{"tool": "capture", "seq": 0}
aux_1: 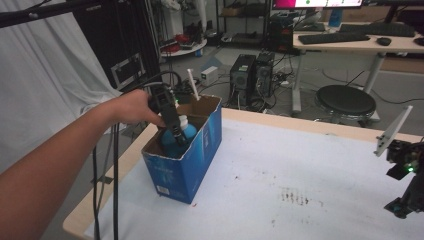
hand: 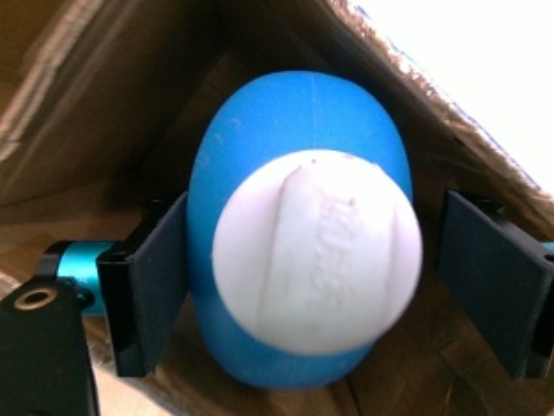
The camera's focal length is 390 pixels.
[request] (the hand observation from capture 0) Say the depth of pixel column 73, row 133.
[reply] 12 cm.
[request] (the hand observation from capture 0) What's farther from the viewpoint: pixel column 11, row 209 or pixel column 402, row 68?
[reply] Pixel column 11, row 209.
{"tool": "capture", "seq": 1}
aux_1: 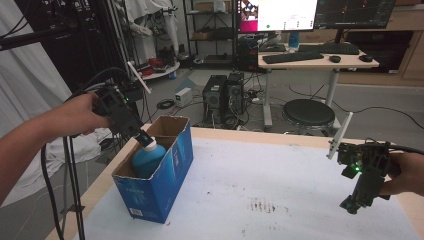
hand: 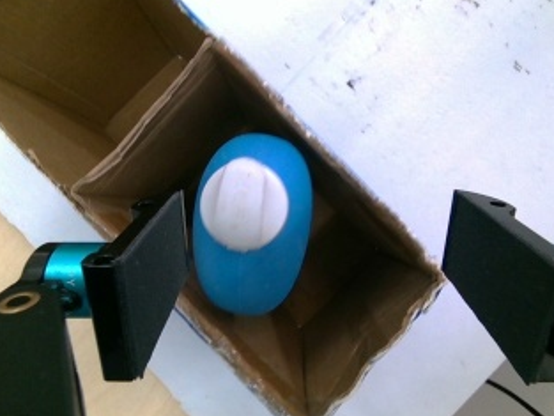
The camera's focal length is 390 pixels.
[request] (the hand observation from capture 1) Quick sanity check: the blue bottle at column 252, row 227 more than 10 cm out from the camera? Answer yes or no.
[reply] Yes.
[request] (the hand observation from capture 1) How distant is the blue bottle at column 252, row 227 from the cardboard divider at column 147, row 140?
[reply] 9 cm.
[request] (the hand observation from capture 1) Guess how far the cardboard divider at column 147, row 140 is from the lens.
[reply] 20 cm.
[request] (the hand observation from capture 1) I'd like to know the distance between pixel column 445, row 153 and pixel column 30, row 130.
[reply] 30 cm.
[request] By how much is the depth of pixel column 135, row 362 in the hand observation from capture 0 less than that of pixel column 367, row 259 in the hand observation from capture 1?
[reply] 25 cm.
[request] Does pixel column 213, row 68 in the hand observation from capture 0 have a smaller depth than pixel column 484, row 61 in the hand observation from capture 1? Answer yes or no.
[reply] Yes.
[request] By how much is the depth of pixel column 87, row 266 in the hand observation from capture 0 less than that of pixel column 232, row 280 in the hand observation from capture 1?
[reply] 9 cm.
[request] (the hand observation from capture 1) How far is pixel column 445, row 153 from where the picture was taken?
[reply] 33 cm.
